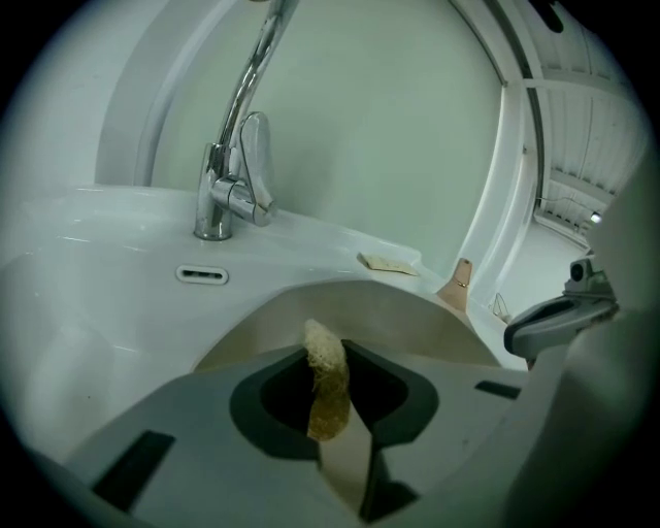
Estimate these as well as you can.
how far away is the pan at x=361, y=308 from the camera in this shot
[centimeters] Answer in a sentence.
The pan at x=361, y=308 has a depth from the camera of 21.0 cm.
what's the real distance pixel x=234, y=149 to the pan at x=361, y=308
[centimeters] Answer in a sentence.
distance from pixel x=234, y=149 to the pan at x=361, y=308 is roughly 24.7 cm
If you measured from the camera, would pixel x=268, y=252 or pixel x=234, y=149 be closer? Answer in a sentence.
Looking at pixel x=268, y=252 and pixel x=234, y=149, the camera sits closer to pixel x=234, y=149.
